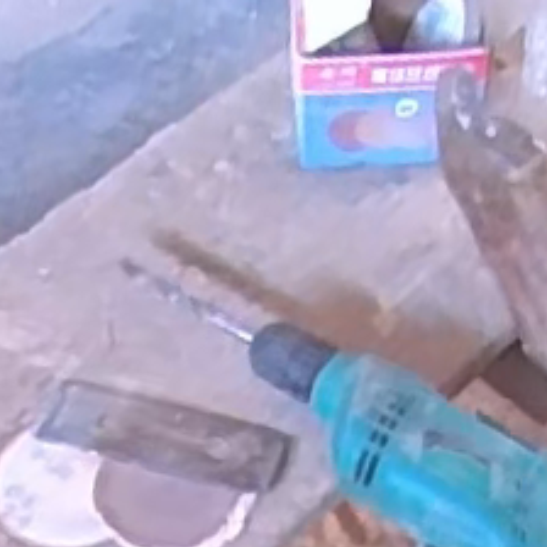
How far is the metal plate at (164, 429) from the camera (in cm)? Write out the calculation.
Edges: (48, 409), (284, 468)
True size ≈ 15.4 cm
Size in the image = √((284 - 48)² + (468 - 409)²) = 243 px
Focal length ≈ 1370 px
Depth = focal length · true size / size in the image = 1370 · 15.4 / 243 = 86.8 cm
